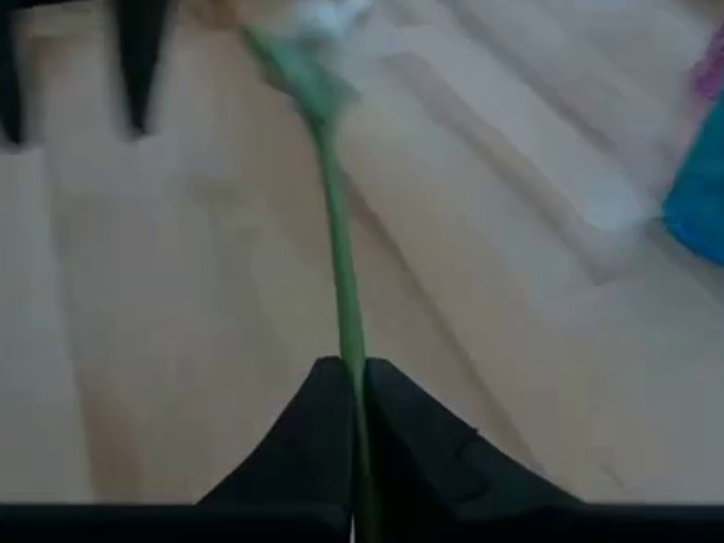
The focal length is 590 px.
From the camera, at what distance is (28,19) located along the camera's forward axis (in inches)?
14.38

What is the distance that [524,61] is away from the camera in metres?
0.39

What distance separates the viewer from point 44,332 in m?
0.21

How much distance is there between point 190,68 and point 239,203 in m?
0.12

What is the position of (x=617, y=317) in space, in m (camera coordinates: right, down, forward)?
(0.102, 0.019, 0.250)

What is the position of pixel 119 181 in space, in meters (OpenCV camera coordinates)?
(-0.116, -0.043, 0.272)

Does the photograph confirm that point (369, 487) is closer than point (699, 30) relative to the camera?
Yes

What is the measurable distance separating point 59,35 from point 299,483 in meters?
0.39

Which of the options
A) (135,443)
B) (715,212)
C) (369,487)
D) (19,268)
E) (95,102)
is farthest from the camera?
(95,102)

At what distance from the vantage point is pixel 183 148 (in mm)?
294

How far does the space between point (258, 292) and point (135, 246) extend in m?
0.06

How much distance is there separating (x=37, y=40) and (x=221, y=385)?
277 mm

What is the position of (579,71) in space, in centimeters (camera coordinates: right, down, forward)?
(13.2, -12.3, 38.2)

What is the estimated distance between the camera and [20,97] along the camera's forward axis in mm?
126

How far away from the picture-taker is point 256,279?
0.796 feet

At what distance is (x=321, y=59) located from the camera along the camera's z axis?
363 mm

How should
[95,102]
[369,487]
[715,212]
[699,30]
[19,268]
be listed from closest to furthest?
[369,487], [19,268], [715,212], [95,102], [699,30]

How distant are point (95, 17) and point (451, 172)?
0.848ft

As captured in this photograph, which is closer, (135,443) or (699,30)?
(135,443)

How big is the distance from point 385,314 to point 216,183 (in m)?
0.11

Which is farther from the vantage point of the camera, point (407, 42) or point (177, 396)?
point (407, 42)

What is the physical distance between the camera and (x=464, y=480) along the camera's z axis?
6.4cm

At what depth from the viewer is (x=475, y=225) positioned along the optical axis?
278 millimetres
